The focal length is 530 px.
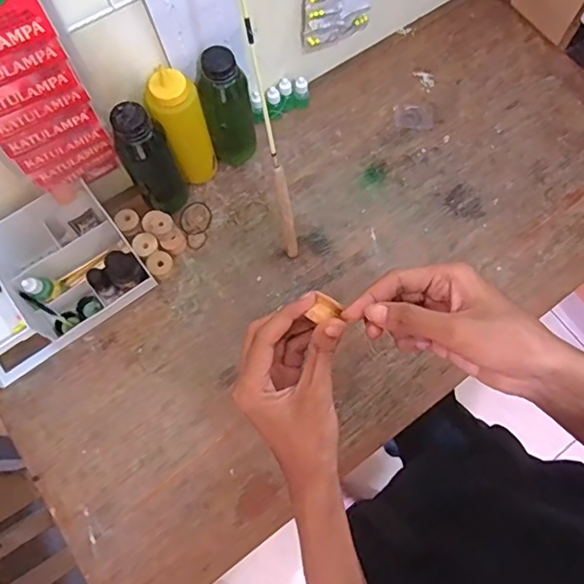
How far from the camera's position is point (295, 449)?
0.376 metres

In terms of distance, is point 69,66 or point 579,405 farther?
point 69,66

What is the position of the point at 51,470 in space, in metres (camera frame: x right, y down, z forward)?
(-0.286, 0.213, 0.662)

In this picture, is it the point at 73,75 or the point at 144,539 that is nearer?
the point at 73,75

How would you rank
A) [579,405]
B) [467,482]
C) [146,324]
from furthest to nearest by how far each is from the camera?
[146,324] → [467,482] → [579,405]

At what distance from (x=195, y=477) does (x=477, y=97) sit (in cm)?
68.2

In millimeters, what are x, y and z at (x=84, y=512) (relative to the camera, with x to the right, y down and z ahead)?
(-242, 258, 650)

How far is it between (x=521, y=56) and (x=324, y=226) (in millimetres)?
447

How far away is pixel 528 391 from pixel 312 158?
0.526 metres

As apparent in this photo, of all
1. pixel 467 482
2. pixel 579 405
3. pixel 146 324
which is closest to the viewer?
pixel 579 405

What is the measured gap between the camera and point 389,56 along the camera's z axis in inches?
32.90

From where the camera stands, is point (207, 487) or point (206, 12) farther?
point (207, 487)

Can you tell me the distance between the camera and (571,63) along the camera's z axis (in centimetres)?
82.2

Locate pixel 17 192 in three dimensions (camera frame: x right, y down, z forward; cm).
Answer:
(-32.0, -11.7, 63.6)

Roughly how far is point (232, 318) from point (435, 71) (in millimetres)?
506

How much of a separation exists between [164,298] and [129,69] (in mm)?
289

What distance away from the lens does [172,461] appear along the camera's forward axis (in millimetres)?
664

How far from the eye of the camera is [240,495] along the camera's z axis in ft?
2.099

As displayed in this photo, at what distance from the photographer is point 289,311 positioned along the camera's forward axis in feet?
1.266

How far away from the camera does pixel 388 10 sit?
773 mm

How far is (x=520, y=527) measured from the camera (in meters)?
0.386

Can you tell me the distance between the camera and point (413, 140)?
0.789 m

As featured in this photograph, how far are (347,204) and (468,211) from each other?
17.8 centimetres
